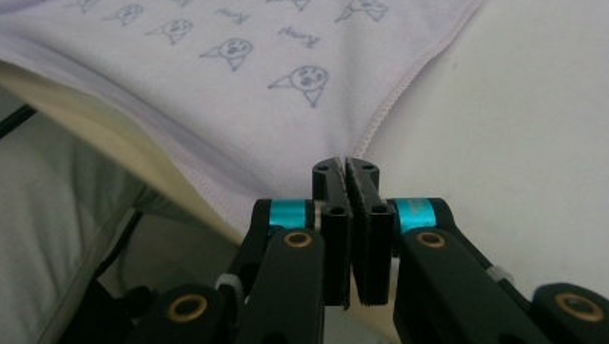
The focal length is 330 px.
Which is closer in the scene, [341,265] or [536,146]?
[341,265]

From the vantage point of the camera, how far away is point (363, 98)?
12.8 centimetres

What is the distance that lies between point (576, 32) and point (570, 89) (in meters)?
0.04

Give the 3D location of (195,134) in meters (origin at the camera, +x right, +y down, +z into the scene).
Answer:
(-0.045, -0.015, 0.137)

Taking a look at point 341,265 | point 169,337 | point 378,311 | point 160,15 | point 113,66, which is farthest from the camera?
point 160,15

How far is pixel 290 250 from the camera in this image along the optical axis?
0.07 m

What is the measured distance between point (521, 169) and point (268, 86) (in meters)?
0.11

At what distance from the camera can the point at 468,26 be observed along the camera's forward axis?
16.8 centimetres

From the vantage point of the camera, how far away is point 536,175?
119 millimetres

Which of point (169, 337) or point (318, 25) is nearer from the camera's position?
point (169, 337)

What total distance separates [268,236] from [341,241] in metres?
0.02

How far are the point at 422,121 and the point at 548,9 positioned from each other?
0.10 m

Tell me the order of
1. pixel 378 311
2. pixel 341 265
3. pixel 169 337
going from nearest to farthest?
pixel 169 337, pixel 341 265, pixel 378 311

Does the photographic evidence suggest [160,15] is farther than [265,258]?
Yes

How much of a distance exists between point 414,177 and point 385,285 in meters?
0.06

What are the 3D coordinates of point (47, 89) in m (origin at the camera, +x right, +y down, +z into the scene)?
(-0.149, -0.048, 0.193)

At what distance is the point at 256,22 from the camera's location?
0.18m

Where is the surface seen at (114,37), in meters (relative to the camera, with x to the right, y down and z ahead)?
(-0.107, -0.076, 0.188)

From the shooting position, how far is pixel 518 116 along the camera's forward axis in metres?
0.13

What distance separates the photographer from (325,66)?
0.15 m

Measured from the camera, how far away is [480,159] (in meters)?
0.13

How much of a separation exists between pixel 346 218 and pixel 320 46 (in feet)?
0.37

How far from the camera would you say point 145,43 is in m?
0.18
